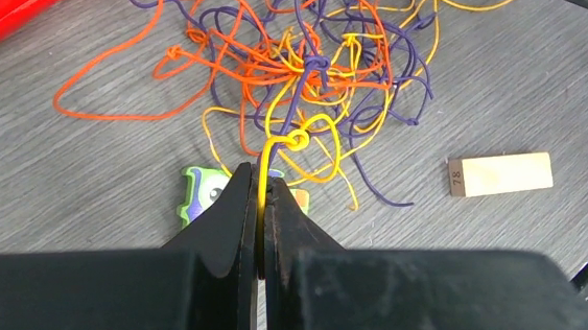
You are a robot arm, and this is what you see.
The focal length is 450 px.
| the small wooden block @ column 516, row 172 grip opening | 1.0 in |
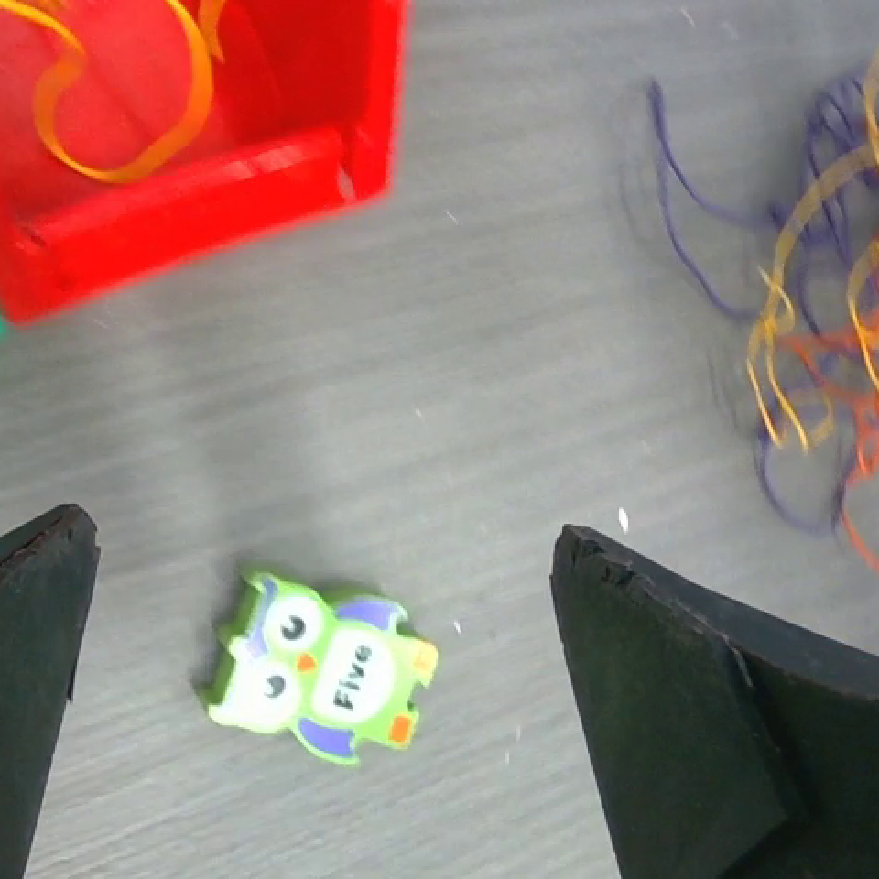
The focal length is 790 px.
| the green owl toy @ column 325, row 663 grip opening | 2.6 in |
